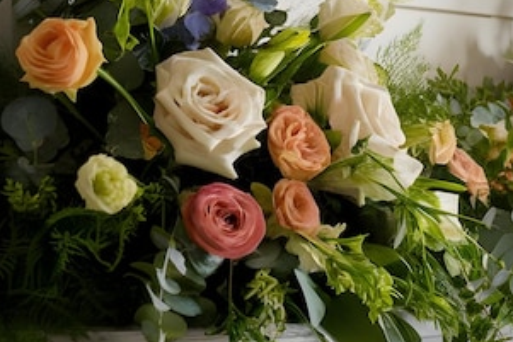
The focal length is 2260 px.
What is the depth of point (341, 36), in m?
1.843
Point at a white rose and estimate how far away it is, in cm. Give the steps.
Location: (208, 111)
Opposite edges: (176, 55), (236, 176)
Size in the image = sqrt((236 - 176)^2 + (176 - 55)^2) = 135 px
Actual size ≈ 10.1 cm
Depth = focal length * actual size / size in the image = 2260 * 10.1 / 135 = 169.1 cm
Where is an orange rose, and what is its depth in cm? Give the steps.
Location: (60, 55)
Opposite edges: (23, 68), (99, 41)
Size in the image = sqrt((99 - 23)^2 + (68 - 41)^2) = 81 px
Actual size ≈ 6.0 cm
Depth = focal length * actual size / size in the image = 2260 * 6.0 / 81 = 167.4 cm
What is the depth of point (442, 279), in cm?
184.3
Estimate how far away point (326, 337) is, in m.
1.740
